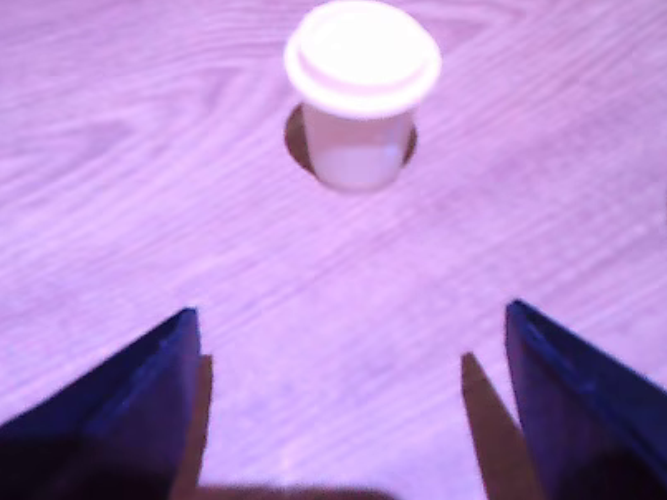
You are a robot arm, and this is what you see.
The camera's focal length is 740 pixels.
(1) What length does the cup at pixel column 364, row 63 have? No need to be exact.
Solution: 48 millimetres or so.
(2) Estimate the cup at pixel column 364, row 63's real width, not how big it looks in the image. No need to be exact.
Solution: I'd put it at 32 millimetres.
